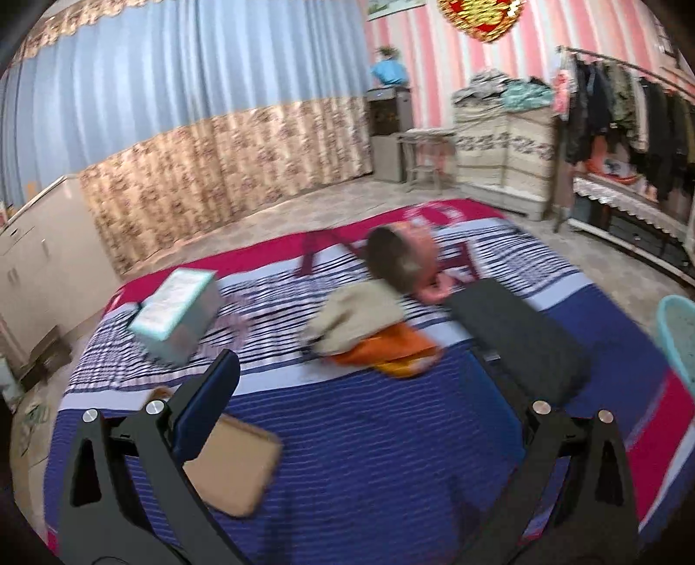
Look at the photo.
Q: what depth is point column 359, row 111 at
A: Point column 359, row 111 sits about 2.47 m away.
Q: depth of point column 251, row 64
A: 1.66 m.
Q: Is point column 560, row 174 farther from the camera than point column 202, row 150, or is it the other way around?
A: I think point column 202, row 150.
